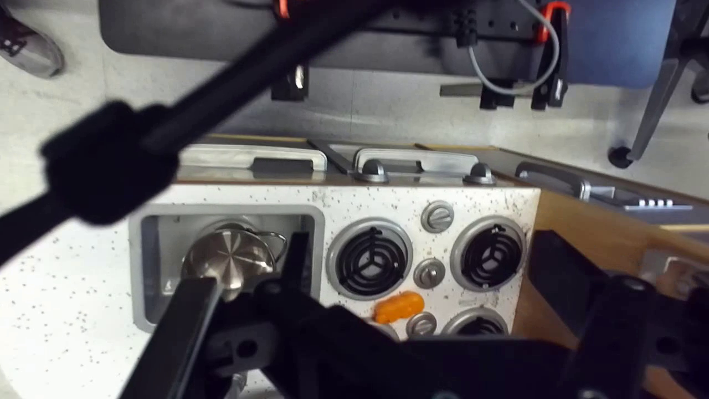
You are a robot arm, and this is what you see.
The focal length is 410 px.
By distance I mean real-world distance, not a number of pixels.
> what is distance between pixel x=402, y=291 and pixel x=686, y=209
0.407 m
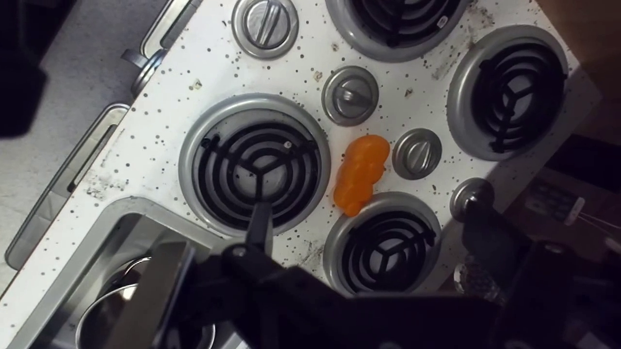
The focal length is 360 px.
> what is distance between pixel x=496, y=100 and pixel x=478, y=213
0.239 m
